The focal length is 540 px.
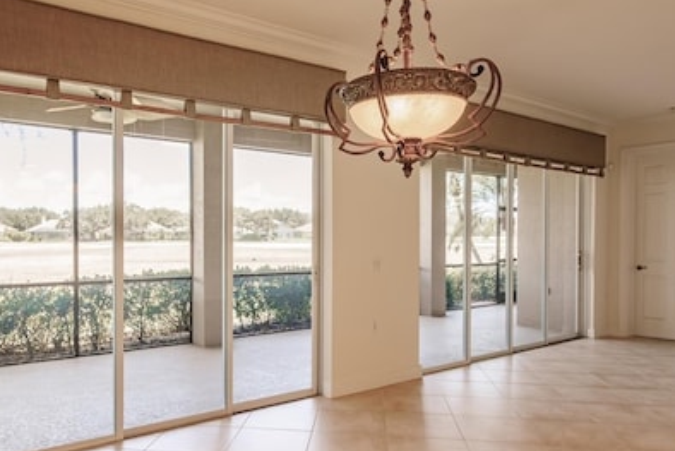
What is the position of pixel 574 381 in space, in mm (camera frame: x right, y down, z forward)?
(2083, 1383, 5041)

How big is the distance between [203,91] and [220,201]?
2.56 feet

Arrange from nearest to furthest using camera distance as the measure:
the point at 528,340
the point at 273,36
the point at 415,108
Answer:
the point at 415,108, the point at 273,36, the point at 528,340

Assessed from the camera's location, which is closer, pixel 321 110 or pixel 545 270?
pixel 321 110

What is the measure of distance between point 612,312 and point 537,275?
4.05 feet

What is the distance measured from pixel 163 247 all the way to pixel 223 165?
723mm

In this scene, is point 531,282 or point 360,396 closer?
point 360,396

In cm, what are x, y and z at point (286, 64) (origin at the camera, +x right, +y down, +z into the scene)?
(-37, -116, 391)

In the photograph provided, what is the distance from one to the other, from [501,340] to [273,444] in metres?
3.62

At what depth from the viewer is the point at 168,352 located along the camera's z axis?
3680 mm

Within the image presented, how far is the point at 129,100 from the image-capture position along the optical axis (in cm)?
313

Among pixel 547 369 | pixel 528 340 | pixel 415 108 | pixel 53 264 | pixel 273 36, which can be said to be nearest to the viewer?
pixel 415 108

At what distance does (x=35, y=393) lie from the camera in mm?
3203

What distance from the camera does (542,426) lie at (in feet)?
12.6

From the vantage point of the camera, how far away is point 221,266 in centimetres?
382

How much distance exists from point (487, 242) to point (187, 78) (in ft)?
12.8

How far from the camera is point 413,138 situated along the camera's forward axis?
1.88 meters

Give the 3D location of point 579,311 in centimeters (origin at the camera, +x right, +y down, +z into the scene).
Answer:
(302, 108, 718)

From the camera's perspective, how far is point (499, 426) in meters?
3.81

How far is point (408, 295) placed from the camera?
4860 millimetres

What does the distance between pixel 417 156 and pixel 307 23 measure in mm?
2174

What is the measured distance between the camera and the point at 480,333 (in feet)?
19.9
